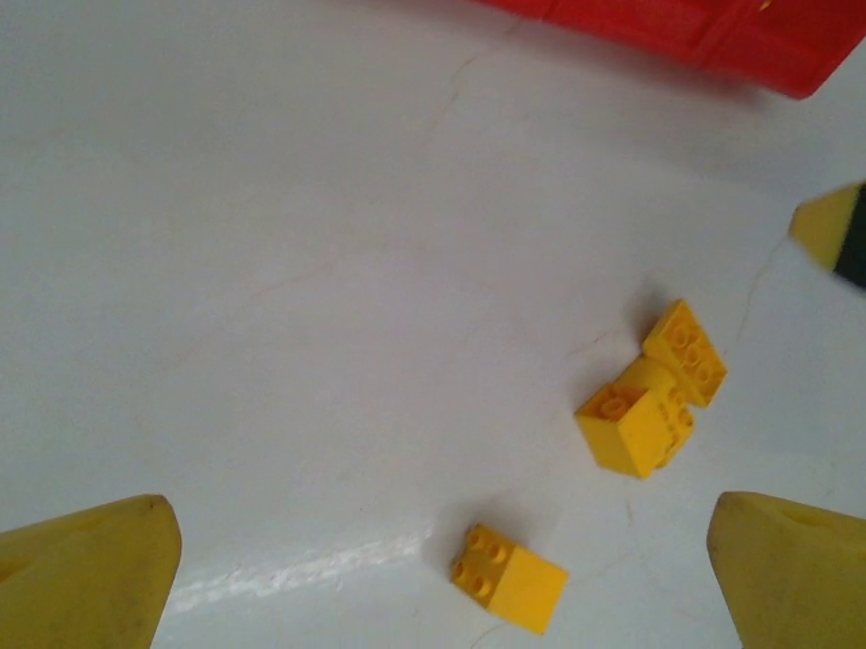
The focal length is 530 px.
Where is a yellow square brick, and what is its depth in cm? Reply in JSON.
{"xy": [624, 425], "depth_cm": 27.3}
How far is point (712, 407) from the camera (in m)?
0.360
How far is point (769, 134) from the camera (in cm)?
39.7
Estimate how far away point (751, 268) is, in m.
0.385
